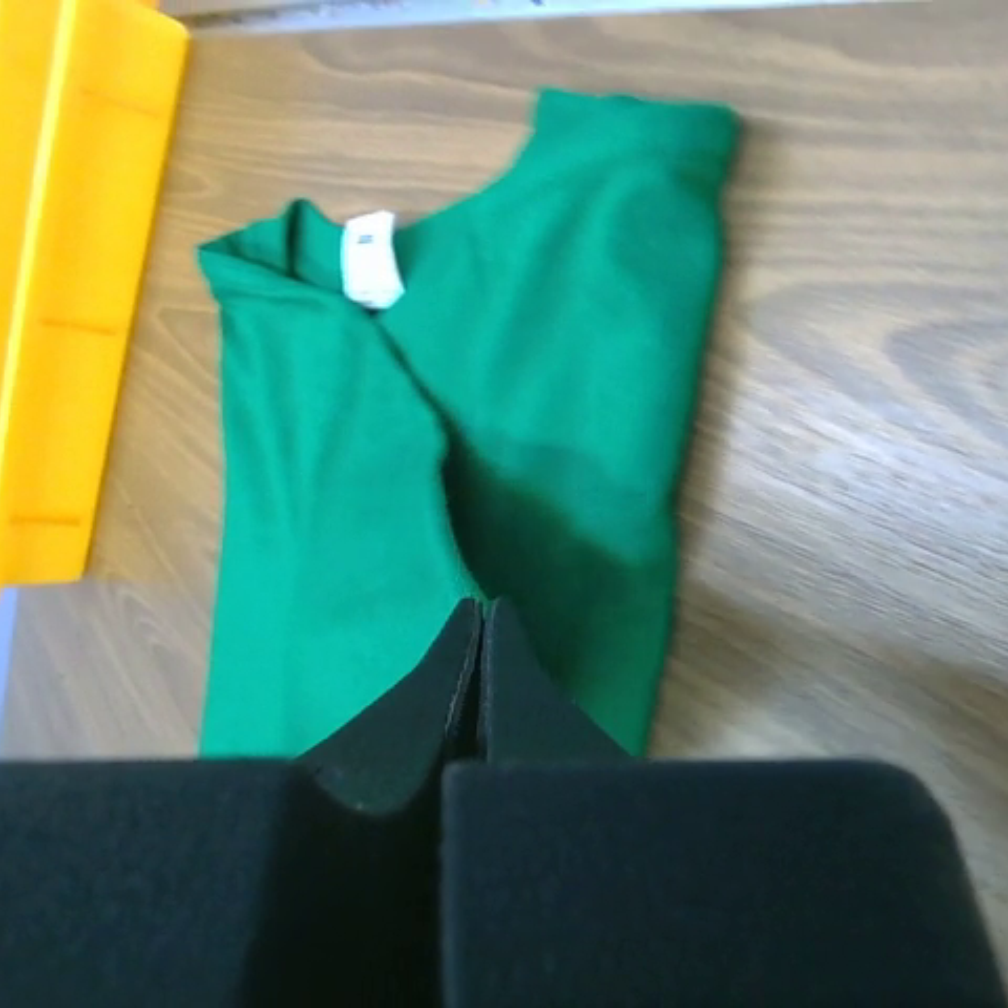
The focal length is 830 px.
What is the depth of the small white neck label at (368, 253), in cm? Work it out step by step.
Actual size ≈ 3.1 cm
Edge pixels: (363, 215), (377, 309)
Apparent size = √((377 − 363)² + (309 − 215)²) = 95 px
Depth = focal length × actual size / apparent size = 830 × 3.1 / 95 = 27.1 cm
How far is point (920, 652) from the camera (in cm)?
15.2
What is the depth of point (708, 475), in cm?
18.8
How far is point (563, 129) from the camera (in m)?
0.198
